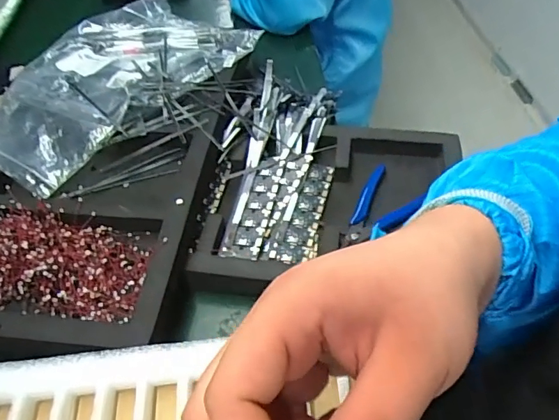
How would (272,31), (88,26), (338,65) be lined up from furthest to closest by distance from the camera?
1. (338,65)
2. (272,31)
3. (88,26)

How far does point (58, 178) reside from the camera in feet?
1.51

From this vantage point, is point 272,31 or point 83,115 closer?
point 83,115

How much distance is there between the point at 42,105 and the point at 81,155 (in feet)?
0.32

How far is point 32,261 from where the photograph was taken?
385 millimetres

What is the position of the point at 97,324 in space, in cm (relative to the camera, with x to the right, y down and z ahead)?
(-14.1, 8.8, 36.2)

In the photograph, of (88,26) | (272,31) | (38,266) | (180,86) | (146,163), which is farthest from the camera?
(272,31)

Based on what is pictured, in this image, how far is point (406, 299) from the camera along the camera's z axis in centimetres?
16.9

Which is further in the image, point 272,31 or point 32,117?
point 272,31

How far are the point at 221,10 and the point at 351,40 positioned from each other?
0.867 ft

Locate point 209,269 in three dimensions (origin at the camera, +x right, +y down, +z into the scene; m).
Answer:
(-0.062, 0.052, 0.413)

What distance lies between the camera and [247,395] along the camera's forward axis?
151mm

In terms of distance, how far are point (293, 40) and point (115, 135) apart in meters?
0.37

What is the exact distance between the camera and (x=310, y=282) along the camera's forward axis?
0.17 m

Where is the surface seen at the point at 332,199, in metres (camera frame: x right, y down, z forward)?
(0.055, -0.011, 0.492)

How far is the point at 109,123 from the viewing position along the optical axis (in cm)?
48.8

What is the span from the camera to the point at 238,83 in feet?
1.80

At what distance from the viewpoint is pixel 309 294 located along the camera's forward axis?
167 mm

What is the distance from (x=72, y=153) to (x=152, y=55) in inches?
6.87

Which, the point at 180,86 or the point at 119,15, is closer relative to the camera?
the point at 180,86

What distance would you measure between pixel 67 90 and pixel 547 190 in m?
0.49

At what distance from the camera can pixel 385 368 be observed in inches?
6.17

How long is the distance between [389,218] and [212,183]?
0.19 m
